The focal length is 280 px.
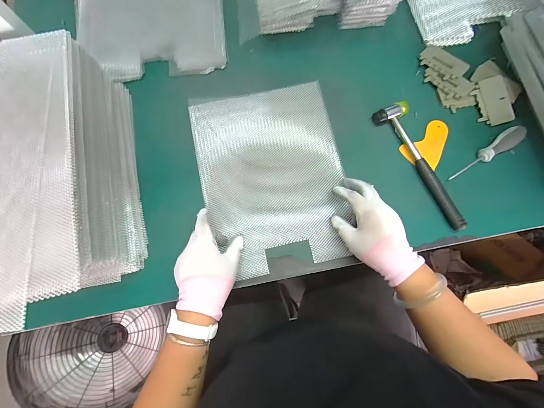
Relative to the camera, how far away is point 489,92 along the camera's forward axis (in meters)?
0.491

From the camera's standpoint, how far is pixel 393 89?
523 mm

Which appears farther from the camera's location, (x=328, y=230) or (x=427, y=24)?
(x=427, y=24)

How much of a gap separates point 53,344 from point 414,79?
3.599 ft

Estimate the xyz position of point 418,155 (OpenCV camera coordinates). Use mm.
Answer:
(254, -83, 476)

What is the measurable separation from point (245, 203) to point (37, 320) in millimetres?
415

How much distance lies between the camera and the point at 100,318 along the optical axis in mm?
811

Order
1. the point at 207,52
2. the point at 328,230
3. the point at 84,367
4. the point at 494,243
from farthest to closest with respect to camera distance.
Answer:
the point at 494,243 > the point at 84,367 > the point at 207,52 > the point at 328,230

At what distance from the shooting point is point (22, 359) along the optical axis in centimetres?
72.3

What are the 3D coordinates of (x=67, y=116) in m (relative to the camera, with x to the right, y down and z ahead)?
(-0.264, -0.113, 0.355)

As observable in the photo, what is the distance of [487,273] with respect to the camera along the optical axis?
1.030 metres

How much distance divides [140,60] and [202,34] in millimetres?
126

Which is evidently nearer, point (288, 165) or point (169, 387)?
point (169, 387)

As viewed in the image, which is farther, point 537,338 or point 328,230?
point 537,338

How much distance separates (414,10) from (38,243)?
71.6 centimetres

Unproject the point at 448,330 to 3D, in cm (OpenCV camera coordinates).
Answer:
(23.0, 16.5, 35.8)

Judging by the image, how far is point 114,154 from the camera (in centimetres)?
44.6

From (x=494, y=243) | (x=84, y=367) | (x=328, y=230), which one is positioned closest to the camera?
(x=328, y=230)

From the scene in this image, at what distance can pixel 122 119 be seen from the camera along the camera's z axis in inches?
19.53

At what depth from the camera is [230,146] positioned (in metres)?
0.493

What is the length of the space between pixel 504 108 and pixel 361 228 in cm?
35.6

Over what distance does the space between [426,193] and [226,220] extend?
352 millimetres

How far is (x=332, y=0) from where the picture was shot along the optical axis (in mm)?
504
